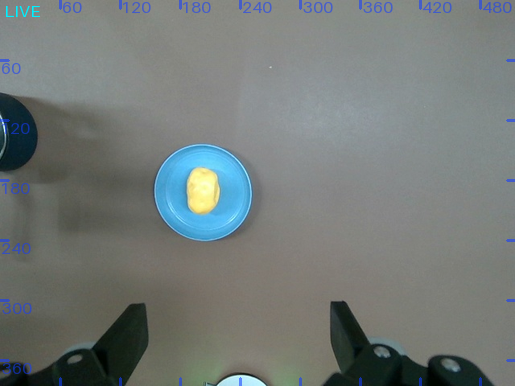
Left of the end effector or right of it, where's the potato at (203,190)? Left
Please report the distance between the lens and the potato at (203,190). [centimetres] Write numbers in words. Fifty-nine centimetres
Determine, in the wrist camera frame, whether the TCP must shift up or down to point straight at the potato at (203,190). Up
